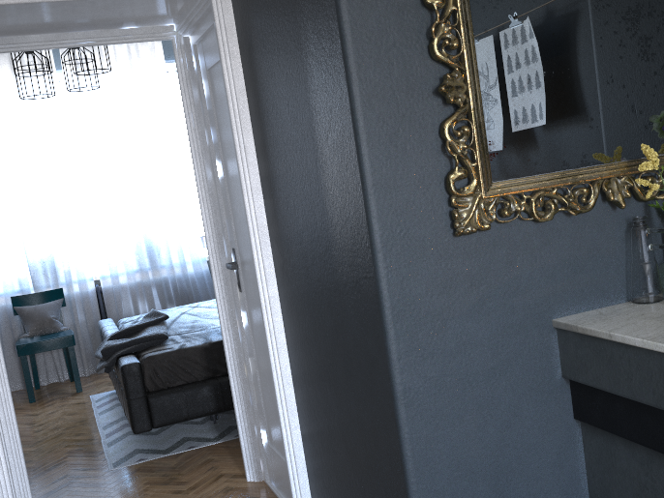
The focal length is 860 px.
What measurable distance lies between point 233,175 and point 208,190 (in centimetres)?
36

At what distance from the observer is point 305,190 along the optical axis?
2712mm

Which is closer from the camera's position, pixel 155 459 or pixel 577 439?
pixel 577 439

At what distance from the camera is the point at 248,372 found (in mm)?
4172

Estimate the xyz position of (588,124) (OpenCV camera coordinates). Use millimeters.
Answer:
(722, -353, 2382)

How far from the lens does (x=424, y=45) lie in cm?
224

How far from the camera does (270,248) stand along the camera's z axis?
10.7ft

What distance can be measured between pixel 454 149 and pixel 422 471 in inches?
34.1

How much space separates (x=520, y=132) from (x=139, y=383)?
10.5 feet

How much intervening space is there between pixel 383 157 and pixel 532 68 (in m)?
0.50

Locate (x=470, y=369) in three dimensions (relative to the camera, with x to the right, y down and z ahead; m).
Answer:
(0.38, 0.33, 2.32)

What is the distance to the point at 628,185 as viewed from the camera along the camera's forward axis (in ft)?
7.90

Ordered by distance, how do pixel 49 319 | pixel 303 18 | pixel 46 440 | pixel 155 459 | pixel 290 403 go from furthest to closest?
pixel 49 319 → pixel 46 440 → pixel 155 459 → pixel 290 403 → pixel 303 18

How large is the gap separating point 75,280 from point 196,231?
1.10 meters

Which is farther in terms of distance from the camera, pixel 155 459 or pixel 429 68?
pixel 155 459

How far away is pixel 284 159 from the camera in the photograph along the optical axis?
288 centimetres

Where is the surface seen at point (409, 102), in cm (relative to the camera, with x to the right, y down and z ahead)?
(20, -38, 223)

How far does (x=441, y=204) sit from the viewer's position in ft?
7.46

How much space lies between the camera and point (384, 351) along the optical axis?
89.5 inches

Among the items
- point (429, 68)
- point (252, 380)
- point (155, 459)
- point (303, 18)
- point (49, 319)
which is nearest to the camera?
point (429, 68)

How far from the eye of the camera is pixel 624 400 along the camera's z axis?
2186 mm

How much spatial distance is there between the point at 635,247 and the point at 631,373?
46 centimetres

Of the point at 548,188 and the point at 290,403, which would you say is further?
the point at 290,403
